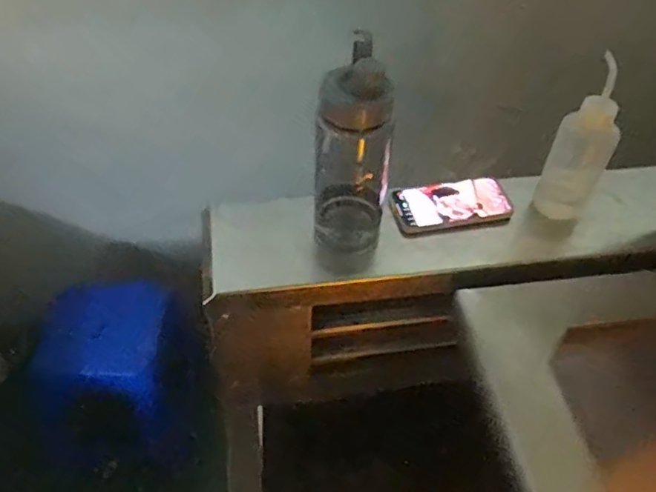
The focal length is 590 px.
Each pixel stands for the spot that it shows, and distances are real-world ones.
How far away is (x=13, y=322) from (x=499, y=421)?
5.073 feet

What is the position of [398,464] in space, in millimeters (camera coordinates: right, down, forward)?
(114, 352, 942)

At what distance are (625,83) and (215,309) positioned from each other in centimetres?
86.5

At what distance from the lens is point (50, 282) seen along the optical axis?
175.5cm

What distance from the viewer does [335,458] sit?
3.152ft

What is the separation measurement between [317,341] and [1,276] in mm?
1225

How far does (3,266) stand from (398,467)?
1.302 meters

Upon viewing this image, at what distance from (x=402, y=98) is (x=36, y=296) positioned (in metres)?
1.223

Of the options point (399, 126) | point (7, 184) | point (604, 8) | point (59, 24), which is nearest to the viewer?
point (604, 8)

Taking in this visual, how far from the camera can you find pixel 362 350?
891mm

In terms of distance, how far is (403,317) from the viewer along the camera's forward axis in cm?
84.1

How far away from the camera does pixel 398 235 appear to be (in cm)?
79.1

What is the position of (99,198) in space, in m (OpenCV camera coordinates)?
(-0.669, -0.140, 1.718)

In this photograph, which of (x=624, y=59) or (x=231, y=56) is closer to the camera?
(x=624, y=59)

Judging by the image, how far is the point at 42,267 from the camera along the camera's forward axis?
172.5 cm

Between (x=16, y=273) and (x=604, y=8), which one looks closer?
(x=604, y=8)

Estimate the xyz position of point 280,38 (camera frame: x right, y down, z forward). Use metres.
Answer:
(-0.130, -0.563, 1.591)

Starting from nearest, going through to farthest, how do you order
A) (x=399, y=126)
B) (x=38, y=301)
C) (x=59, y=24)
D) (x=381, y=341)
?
(x=381, y=341), (x=399, y=126), (x=59, y=24), (x=38, y=301)

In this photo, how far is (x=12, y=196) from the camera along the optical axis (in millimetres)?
1604

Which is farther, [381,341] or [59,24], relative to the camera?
[59,24]

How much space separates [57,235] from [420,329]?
49.87 inches

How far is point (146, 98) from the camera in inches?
64.27

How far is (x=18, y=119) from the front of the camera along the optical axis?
152.2cm
